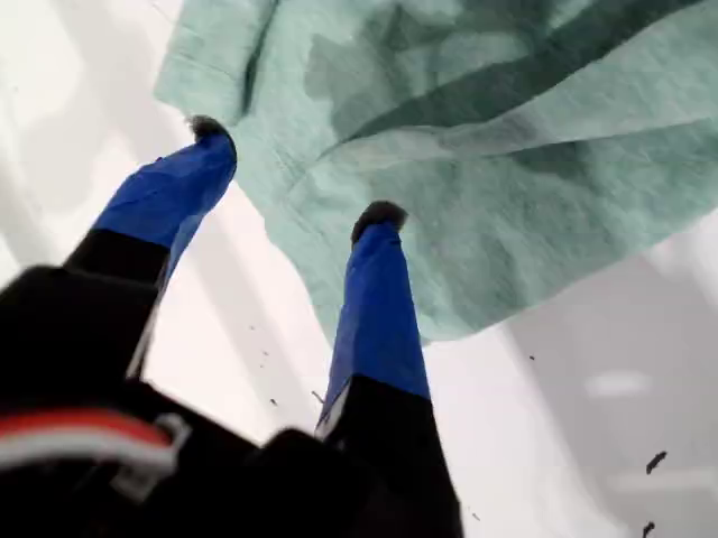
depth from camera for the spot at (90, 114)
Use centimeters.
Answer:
30.4 centimeters
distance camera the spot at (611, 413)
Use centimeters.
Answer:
21.7 centimeters
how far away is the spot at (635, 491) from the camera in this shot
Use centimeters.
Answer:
22.7 centimeters
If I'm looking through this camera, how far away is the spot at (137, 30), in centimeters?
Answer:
25.9 centimeters
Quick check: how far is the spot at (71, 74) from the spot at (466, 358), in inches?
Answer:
10.0 inches
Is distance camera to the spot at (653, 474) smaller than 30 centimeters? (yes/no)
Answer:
Yes
